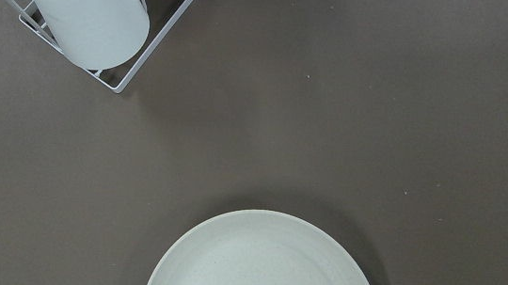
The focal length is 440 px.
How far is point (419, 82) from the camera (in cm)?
42.1
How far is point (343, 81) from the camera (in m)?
0.43
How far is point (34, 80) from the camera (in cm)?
44.3
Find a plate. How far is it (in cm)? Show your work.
Location: (256, 270)
Opposite edges: (154, 270), (360, 270)
Apparent size = 360 - 154 = 206 px
Real size ≈ 17.3 cm
Distance = focal length × real size / apparent size = 440 × 17.3 / 206 = 37.0 cm
